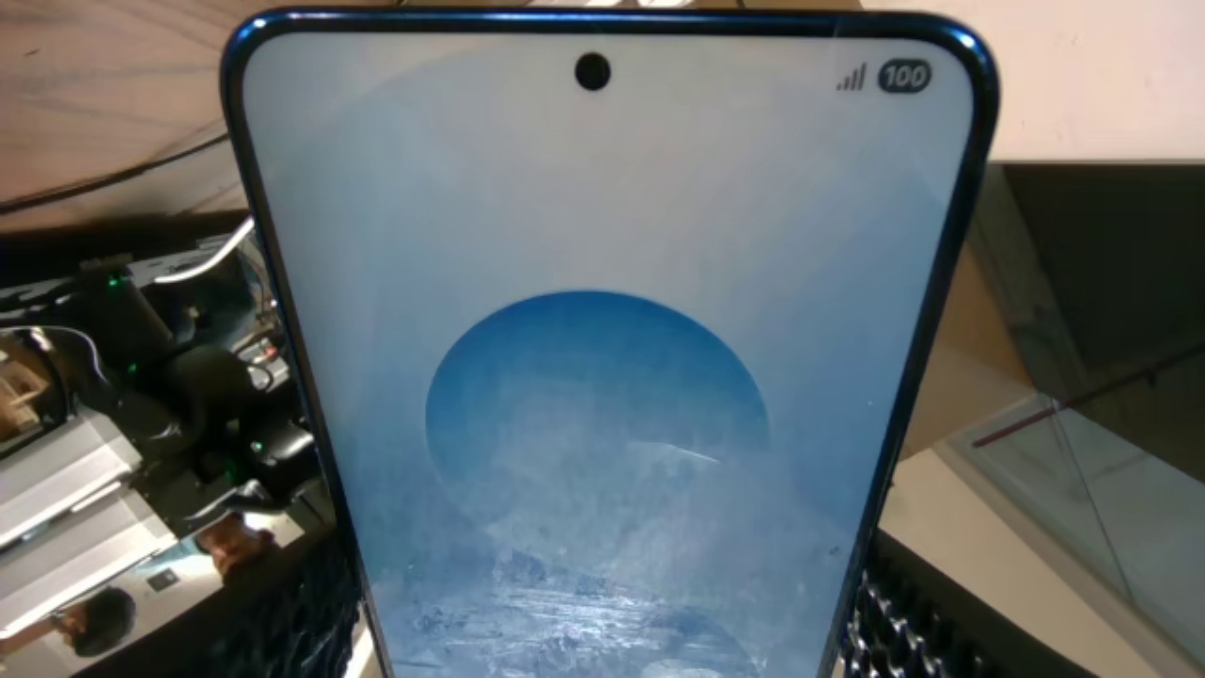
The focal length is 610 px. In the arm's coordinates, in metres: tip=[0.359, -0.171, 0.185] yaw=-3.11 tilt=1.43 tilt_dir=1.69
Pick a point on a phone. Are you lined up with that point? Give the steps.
Phone: pixel (603, 379)
Going straight down, the gripper lands at: (601, 556)
Gap right in the picture ≈ 0.017 m
Gap up in the picture ≈ 0.011 m
Picture right, in the arm's axes = (cos(yaw), sin(yaw)) = (cos(-3.11), sin(-3.11)) = (-1.000, -0.032)
Picture up, in the arm's axes = (-sin(yaw), cos(yaw)) = (0.032, -1.000)
Move = gap right · picture right + gap up · picture up = 0.017 · (-1.000, -0.032) + 0.011 · (0.032, -1.000) = (-0.017, -0.012) m
New position = tip + move = (0.359, -0.171) + (-0.017, -0.012) = (0.342, -0.183) m
Distance to move = √((-0.017)² + (-0.012)²) = 0.021 m
Lined up (within 0.02 m)? 0.021 ≥ 0.02, so no
